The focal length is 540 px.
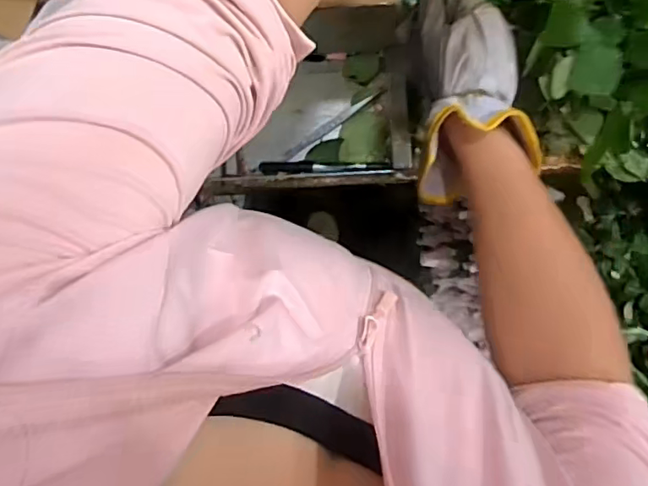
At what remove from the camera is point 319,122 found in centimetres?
58.8

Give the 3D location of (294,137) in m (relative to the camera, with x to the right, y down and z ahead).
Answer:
(-0.033, -0.119, 0.590)

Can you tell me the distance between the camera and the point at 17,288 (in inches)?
5.98

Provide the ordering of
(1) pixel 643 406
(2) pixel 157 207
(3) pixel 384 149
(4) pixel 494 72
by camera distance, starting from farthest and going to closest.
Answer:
(3) pixel 384 149 > (4) pixel 494 72 > (1) pixel 643 406 > (2) pixel 157 207

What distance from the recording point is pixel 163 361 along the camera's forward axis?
193 millimetres

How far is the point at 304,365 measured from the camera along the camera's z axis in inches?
9.82

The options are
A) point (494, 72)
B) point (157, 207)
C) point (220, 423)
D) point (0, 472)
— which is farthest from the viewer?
point (494, 72)

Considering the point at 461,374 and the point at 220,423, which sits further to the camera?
the point at 461,374

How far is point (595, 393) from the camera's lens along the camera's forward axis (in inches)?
13.52

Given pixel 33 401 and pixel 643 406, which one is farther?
pixel 643 406

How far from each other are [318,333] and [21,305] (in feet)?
0.470

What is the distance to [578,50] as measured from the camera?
1.287 ft

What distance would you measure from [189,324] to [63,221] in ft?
0.220

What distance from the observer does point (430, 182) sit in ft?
1.462

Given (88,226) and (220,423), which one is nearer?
(88,226)

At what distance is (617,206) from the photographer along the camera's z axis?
1007 mm

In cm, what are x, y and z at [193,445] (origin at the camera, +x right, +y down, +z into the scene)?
(-4.7, 7.2, 21.1)

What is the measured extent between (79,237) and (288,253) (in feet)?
0.455

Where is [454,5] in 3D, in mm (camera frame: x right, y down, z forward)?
(103, -188, 406)

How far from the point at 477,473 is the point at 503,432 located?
28 mm

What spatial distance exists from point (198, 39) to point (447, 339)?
20.9 centimetres

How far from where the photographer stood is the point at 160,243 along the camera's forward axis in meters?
0.197
